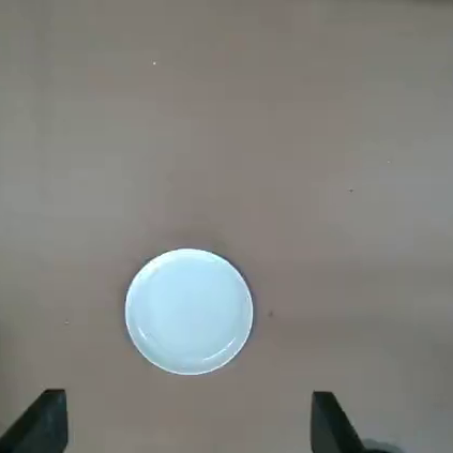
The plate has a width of 184mm.
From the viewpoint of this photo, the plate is 610mm away.
